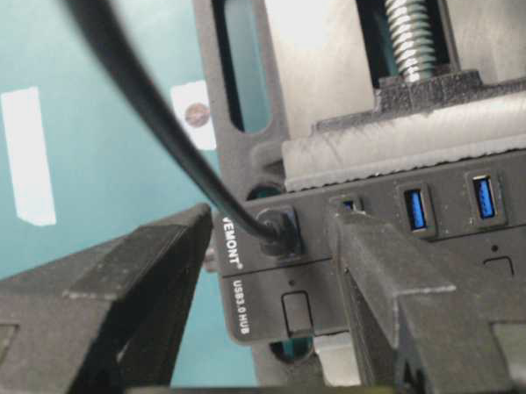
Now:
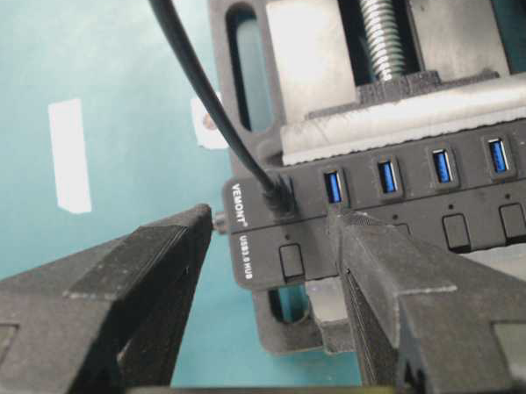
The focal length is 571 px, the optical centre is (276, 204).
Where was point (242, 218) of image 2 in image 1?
[236, 259]
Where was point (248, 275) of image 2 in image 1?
[245, 330]
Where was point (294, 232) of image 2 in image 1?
[300, 276]
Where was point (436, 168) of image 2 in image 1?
[478, 200]
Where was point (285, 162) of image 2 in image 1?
[288, 188]
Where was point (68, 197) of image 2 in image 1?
[28, 205]
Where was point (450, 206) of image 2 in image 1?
[494, 248]
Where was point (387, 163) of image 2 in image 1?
[416, 192]
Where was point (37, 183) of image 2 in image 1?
out of view
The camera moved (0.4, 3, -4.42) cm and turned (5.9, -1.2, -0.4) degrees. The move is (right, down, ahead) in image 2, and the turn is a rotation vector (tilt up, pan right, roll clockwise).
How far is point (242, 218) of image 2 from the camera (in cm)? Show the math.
Match in image 1: (236, 259)
Lens distortion: small
Without the rotation = (236, 259) rotated by (-5.9, 1.2, 0.4) degrees = (247, 319)
Parallax in y = 319 − 218 = 101 px
Pixels from centre = 319 − 204 = 115 px
Depth = (focal length × move down − pixels from centre × move ahead) / parallax = (571 × 3 − 115 × (-4.42)) / 101 = (1713 − (-508.3)) / 101 = 2221.3 / 101 = 22.0 cm
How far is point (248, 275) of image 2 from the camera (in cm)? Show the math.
Match in image 1: (245, 330)
Lens distortion: small
Without the rotation = (245, 330) rotated by (-5.9, 1.2, 0.4) degrees = (255, 393)
Parallax in y = 393 − 275 = 118 px
Pixels from centre = 393 − 204 = 189 px
Depth = (focal length × move down − pixels from centre × move ahead) / parallax = (571 × 3 − 189 × (-4.42)) / 118 = (1713 − (-835.38)) / 118 = 2548.38 / 118 = 21.6 cm
